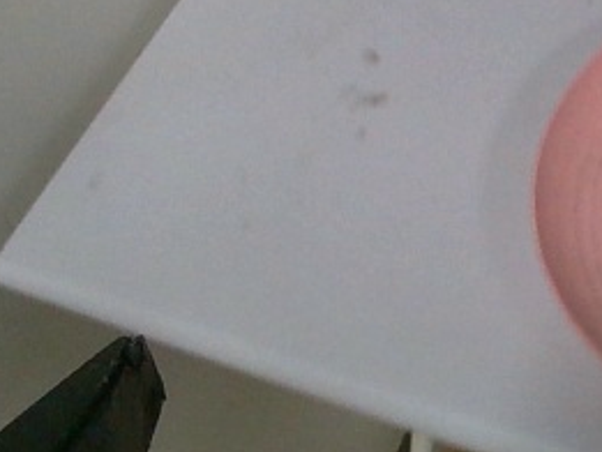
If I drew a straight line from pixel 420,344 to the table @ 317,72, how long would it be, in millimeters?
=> ~184 millimeters
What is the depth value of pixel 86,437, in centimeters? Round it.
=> Roughly 9 centimeters from the viewpoint.
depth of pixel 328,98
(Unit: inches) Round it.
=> Pixel 328,98 sits about 20 inches away.
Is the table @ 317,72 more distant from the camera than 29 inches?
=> no
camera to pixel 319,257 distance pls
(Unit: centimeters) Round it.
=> 44 centimeters.
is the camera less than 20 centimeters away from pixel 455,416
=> no
